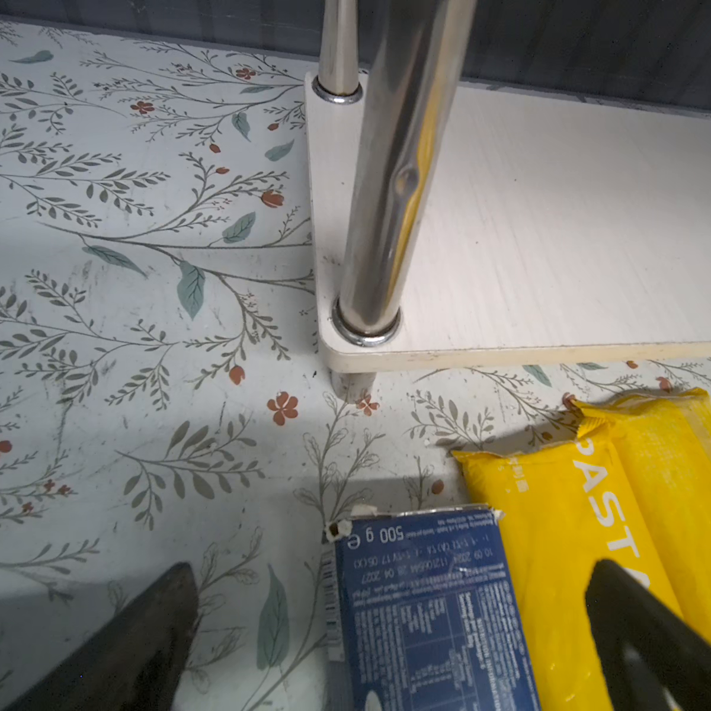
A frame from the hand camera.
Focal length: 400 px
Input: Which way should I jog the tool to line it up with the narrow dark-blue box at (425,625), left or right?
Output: Right, I think.
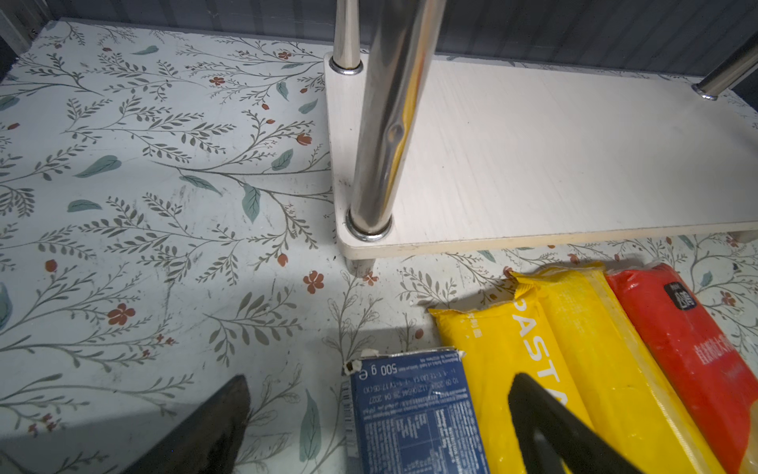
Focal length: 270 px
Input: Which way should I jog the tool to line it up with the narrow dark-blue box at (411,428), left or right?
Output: Right, I think.
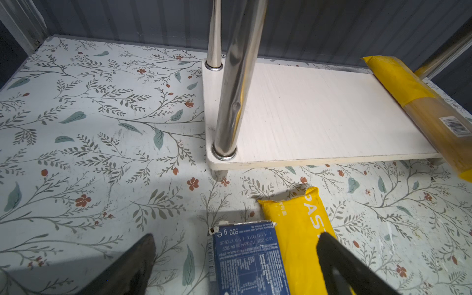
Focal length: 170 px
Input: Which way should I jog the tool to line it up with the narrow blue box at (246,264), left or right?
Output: Right, I think.
